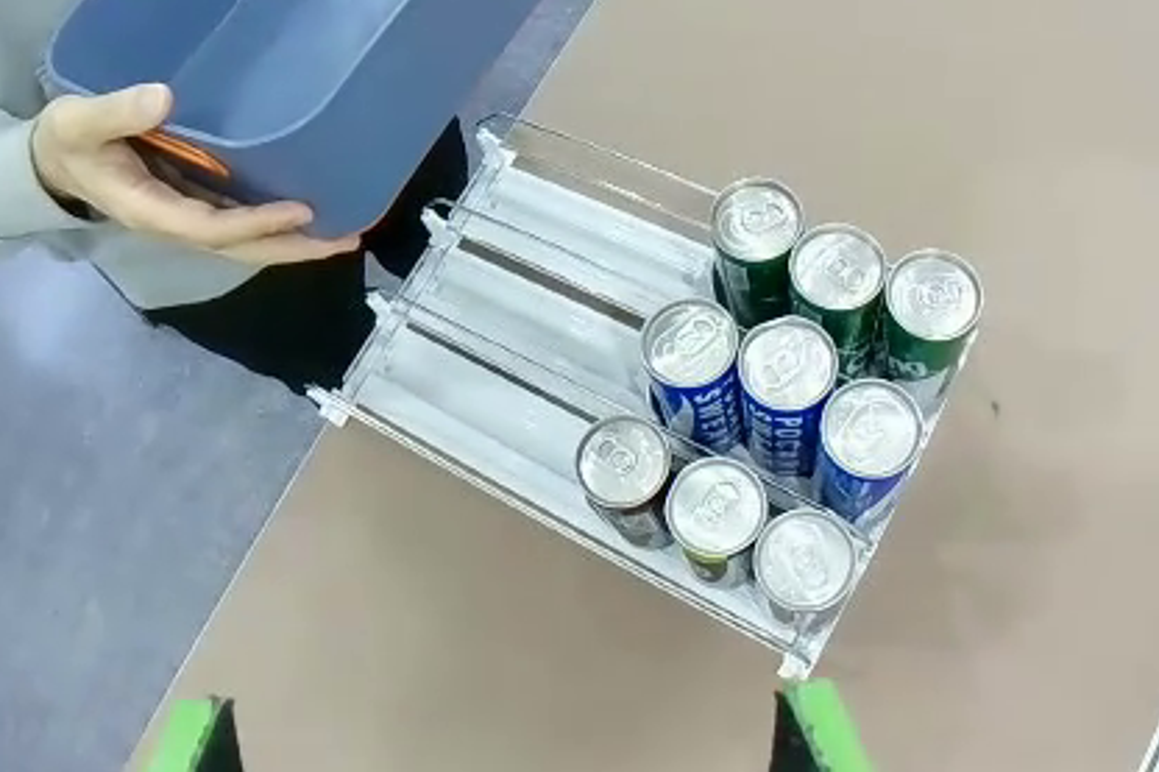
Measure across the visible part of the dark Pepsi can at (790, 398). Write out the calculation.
Physical size: about 4.2 cm
Edge pixels: (743, 387), (824, 406)
Size in pixels = sqrt((824 - 743)^2 + (406 - 387)^2) = 83 px
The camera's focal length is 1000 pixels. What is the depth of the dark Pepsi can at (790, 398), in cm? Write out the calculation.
Depth = focal length * physical size / size in pixels = 1000 * 4.2 / 83 = 50.6 cm
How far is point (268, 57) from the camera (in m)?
0.550
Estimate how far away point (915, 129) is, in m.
0.672
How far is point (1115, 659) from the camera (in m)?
0.524
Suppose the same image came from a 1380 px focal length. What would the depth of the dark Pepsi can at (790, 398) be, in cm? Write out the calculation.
Depth = focal length * physical size / size in pixels = 1380 * 4.2 / 83 = 69.8 cm
